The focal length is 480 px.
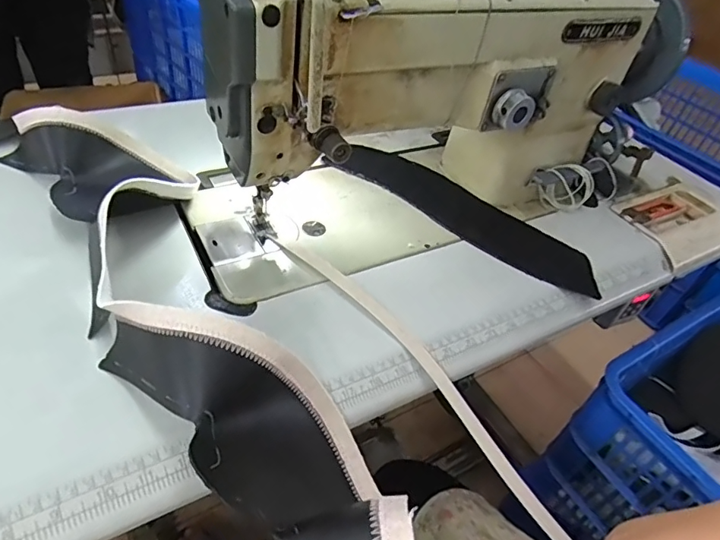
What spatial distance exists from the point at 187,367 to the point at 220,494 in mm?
91

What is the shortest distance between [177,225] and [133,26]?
120.4cm

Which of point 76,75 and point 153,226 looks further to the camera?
point 76,75

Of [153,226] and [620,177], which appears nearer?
[153,226]

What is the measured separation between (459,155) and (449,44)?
0.689 feet

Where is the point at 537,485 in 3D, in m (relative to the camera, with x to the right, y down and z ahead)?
(0.266, 0.324, 0.751)

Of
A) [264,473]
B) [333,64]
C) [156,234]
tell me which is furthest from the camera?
[156,234]

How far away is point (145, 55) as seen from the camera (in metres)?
1.410

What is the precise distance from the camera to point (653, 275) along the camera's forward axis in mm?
561

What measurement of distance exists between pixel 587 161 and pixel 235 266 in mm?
452

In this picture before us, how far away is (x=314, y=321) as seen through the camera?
1.379ft

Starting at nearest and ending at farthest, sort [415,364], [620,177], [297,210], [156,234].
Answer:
[415,364] < [156,234] < [297,210] < [620,177]

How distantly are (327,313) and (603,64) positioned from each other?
38.2 cm

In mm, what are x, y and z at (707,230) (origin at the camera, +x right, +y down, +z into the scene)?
(432, -50, 620)

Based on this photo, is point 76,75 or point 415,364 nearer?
point 415,364

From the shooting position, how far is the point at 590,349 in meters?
1.383

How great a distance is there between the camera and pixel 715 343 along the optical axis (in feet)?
2.603

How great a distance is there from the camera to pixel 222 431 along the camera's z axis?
1.000 feet

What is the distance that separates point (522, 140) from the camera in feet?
1.689

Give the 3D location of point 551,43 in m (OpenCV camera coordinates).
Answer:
(0.176, -0.208, 0.446)

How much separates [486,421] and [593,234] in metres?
0.718

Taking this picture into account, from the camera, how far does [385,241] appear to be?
508mm

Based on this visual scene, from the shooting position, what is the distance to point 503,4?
0.396 meters
